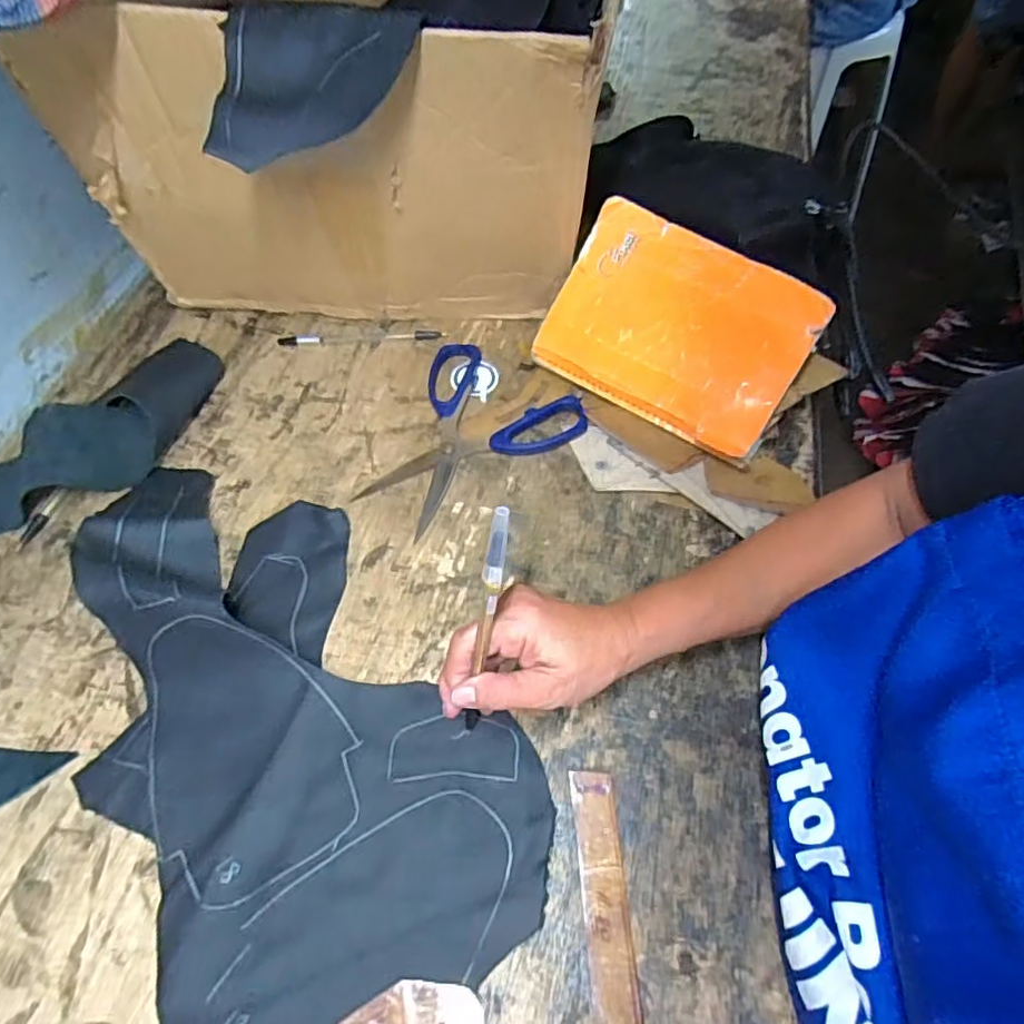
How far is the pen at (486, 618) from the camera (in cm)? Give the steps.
Opposite edges: (502, 505), (474, 727)
True span parallel to the image plane ~ 12.0 cm
Span in the image = sqrt((502 - 474)**2 + (727 - 505)**2) = 224 px
Focal length ~ 640 px
Depth = focal length * true span / span in the image = 640 * 12.0 / 224 = 34.3 cm
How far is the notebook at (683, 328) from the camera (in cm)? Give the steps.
Opposite edges: (569, 272), (791, 386)
True span parallel to the image plane ~ 19.5 cm
Span in the image = sqrt((791 - 569)**2 + (386 - 272)**2) = 250 px
Depth = focal length * true span / span in the image = 640 * 19.5 / 250 = 49.9 cm
